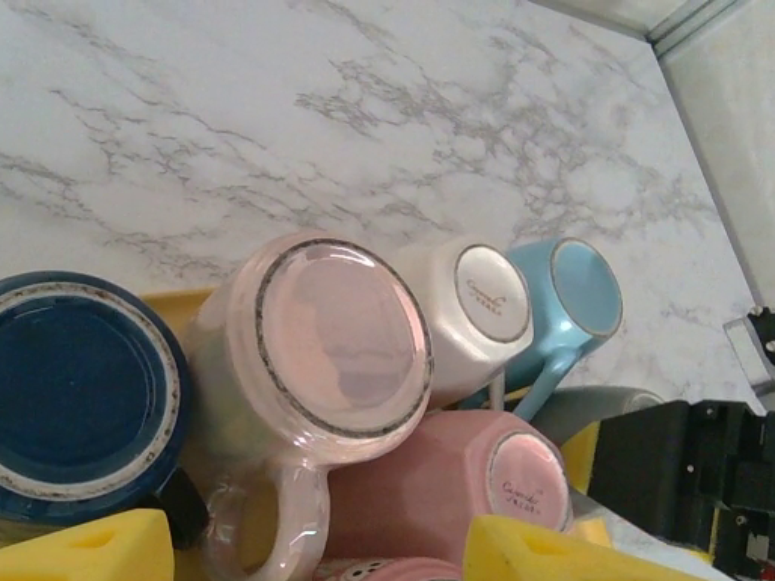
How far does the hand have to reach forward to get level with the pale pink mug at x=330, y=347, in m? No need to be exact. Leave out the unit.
0.11

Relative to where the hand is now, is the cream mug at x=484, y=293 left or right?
right

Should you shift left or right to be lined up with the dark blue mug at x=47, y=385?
left

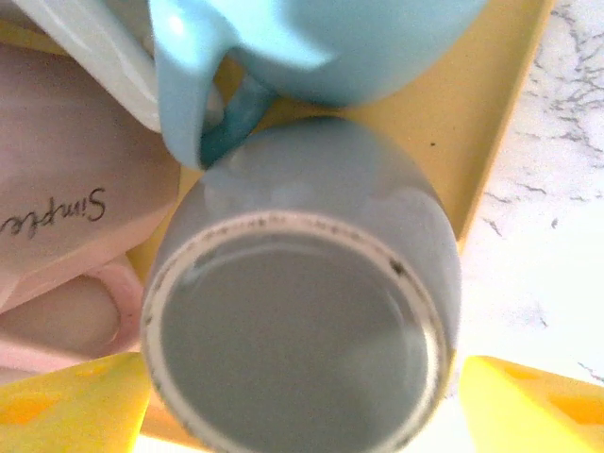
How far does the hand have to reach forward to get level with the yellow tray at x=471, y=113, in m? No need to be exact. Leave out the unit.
0.08

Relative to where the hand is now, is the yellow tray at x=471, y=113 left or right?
right

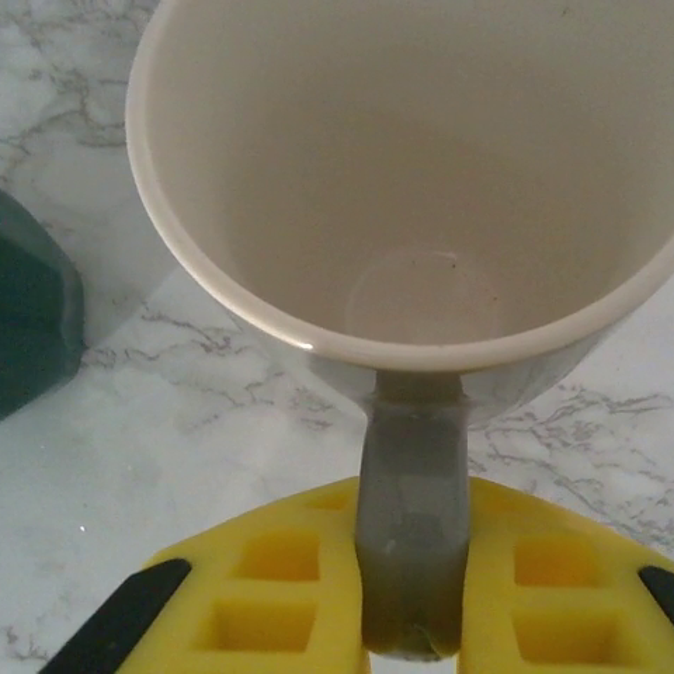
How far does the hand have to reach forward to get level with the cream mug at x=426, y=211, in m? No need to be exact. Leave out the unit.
0.07

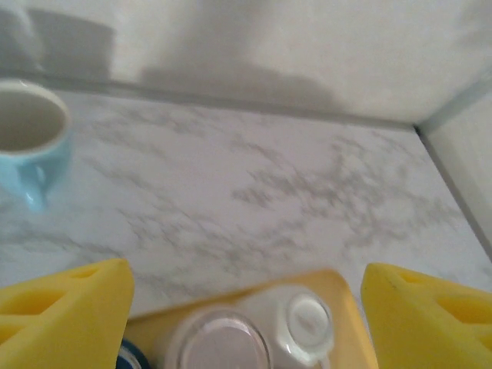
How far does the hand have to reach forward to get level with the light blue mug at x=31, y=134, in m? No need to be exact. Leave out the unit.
0.22

